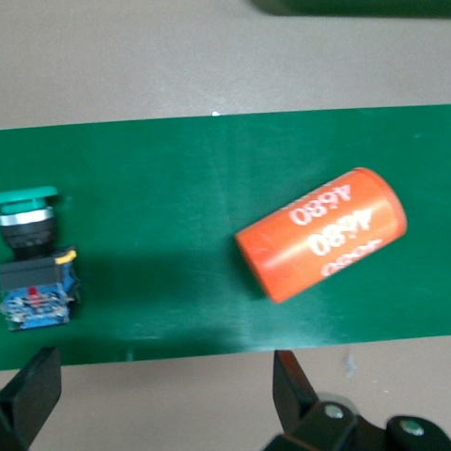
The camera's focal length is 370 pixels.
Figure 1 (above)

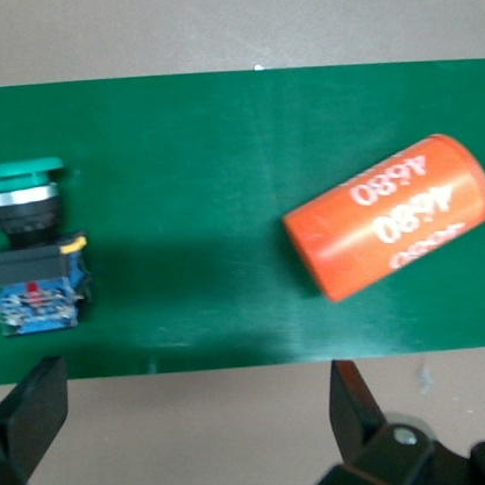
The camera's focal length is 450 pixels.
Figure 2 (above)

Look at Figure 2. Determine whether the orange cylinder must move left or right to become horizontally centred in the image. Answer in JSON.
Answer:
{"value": "left"}
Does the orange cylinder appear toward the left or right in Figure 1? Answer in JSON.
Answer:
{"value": "right"}
